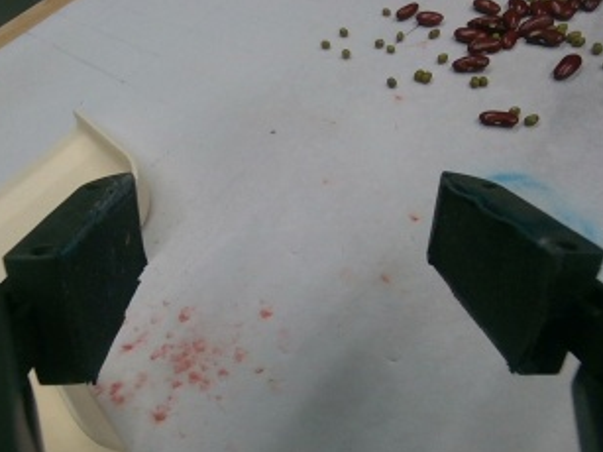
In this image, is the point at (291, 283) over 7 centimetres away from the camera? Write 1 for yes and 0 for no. 1
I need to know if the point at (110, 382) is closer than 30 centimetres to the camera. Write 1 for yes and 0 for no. 1
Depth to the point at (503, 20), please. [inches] Looks like 9.0 inches.
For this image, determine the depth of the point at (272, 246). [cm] Looks like 17.6 centimetres.
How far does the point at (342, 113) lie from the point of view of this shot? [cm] It's about 21.4 centimetres away.
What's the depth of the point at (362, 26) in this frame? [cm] The depth is 25.3 centimetres.
